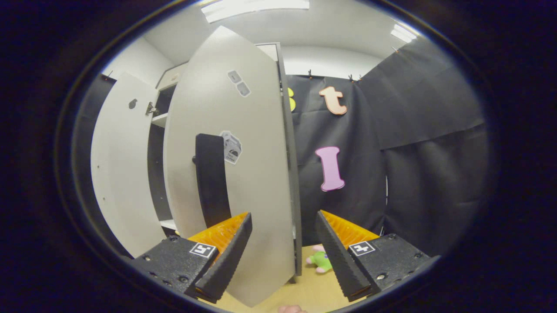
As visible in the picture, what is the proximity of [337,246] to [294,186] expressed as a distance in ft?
0.81

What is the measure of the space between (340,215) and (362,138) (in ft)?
2.16

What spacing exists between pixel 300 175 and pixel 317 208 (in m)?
0.29

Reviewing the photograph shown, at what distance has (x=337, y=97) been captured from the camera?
2.974ft

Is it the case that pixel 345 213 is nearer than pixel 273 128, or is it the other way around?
pixel 273 128

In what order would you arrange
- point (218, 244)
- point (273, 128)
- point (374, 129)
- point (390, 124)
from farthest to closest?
point (374, 129) > point (390, 124) > point (273, 128) > point (218, 244)

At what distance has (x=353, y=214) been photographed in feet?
2.79

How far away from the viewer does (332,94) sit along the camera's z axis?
2.991 ft

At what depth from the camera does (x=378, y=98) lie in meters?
0.73

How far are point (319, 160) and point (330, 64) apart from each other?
105.5 centimetres

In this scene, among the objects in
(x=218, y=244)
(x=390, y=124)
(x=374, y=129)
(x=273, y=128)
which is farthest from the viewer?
(x=374, y=129)

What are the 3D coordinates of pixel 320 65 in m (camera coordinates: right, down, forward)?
(0.384, -0.987, 0.958)

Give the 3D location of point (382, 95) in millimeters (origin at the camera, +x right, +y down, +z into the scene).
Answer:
(737, -517, 682)

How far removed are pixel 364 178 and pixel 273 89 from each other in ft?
2.94

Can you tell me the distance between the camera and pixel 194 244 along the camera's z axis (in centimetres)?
6.5

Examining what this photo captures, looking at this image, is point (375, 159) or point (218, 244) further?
point (375, 159)

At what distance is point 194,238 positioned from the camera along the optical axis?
78mm

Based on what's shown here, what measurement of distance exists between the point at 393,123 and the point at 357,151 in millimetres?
364

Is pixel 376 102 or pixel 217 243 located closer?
pixel 217 243

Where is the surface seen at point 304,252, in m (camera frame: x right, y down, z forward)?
(0.142, 0.596, 0.614)

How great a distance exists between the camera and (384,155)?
2.733ft

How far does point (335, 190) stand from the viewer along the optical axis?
2.872 feet

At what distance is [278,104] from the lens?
1.074 feet
